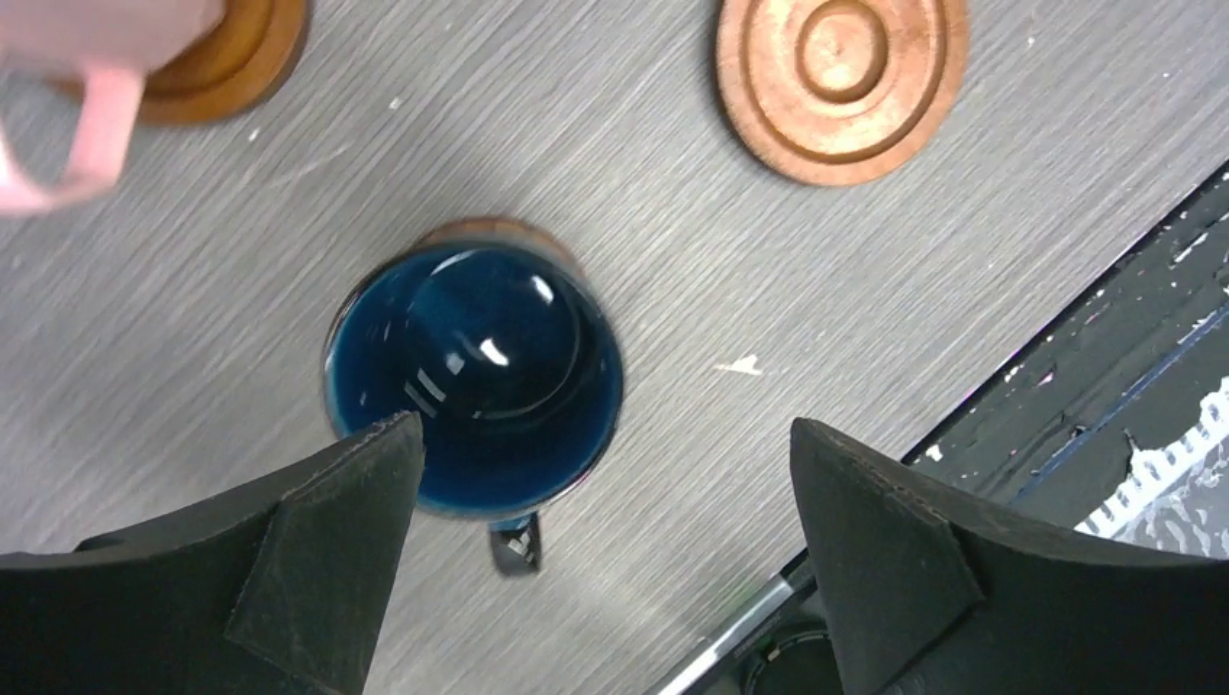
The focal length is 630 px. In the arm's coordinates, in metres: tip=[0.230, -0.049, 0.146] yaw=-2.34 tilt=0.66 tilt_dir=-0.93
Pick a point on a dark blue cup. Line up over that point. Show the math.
Dark blue cup: pixel (471, 336)
Going straight down, the gripper lands at: (572, 330)
Error right in the picture ≈ -0.042 m
Error up in the picture ≈ -0.002 m
Picture right, in the arm's axes = (cos(yaw), sin(yaw)) = (cos(-2.34), sin(-2.34)) = (-0.696, -0.718)
Picture up, in the arm's axes = (-sin(yaw), cos(yaw)) = (0.718, -0.696)
Move = error right × picture right + error up × picture up = -0.042 × (-0.696, -0.718) + (-0.002) × (0.718, -0.696) = (0.028, 0.032) m
Target = tip + move = (0.230, -0.049) + (0.028, 0.032) = (0.258, -0.017) m
Length of the move = √(0.028² + 0.032²) = 0.043 m
Lined up before moving (within 0.02 m)? 0.043 ≥ 0.02, so no
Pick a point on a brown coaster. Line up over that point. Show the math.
Brown coaster: pixel (838, 68)
Going straight down, the gripper lands at: (572, 330)
Error right in the picture ≈ 0.113 m
Error up in the picture ≈ 0.108 m
Picture right, in the arm's axes = (cos(yaw), sin(yaw)) = (cos(-2.34), sin(-2.34)) = (-0.696, -0.718)
Picture up, in the arm's axes = (-sin(yaw), cos(yaw)) = (0.718, -0.696)
Move = error right × picture right + error up × picture up = 0.113 × (-0.696, -0.718) + 0.108 × (0.718, -0.696) = (-0.001, -0.156) m
Target = tip + move = (0.230, -0.049) + (-0.001, -0.156) = (0.229, -0.205) m
Length of the move = √((-0.001)² + (-0.156)²) = 0.156 m
Lined up before moving (within 0.02 m)? 0.156 ≥ 0.02, so no
